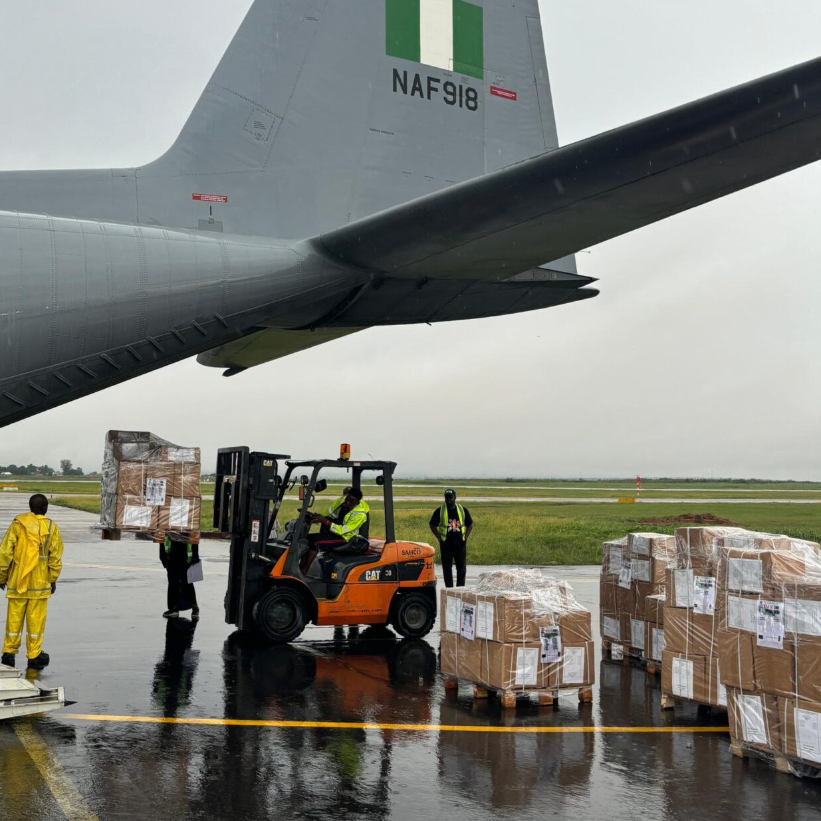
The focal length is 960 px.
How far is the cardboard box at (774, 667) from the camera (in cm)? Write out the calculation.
Edge pixels: (790, 640), (790, 694)
Physical size ≈ 38.6 cm
Apparent size = 694 − 640 = 54 px
Distance from the camera = focal length × physical size ÷ apparent size = 960 × 38.6 ÷ 54 = 686.2 cm
